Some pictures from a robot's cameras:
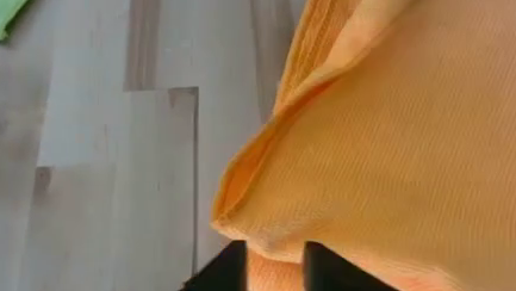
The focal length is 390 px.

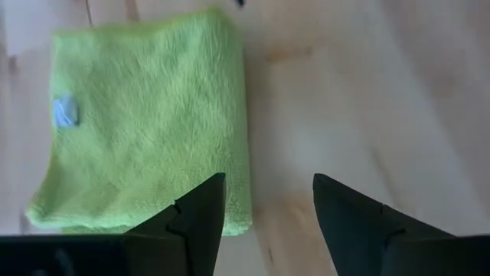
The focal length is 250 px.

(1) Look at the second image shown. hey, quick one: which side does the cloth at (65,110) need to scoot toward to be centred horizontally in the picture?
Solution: Right.
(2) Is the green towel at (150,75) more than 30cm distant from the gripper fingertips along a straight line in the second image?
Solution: No.
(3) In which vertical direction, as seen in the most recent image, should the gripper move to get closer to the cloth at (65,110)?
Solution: Up.
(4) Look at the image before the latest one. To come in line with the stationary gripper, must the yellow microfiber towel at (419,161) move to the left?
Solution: Yes.
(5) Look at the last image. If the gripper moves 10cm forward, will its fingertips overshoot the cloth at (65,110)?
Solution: Yes.
